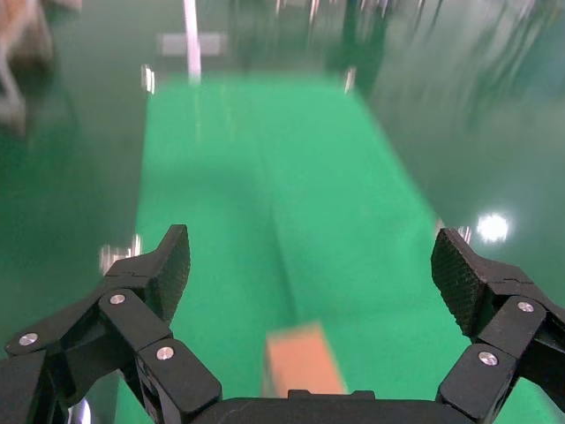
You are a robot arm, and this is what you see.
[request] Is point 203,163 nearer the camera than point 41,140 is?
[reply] yes
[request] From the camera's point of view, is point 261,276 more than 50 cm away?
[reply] yes
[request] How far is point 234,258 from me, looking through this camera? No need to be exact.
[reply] 74 cm
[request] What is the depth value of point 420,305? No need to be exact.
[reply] 68 cm
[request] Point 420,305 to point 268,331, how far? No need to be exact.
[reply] 27 cm
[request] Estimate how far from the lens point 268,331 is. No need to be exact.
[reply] 64 cm
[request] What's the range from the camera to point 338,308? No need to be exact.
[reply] 67 cm
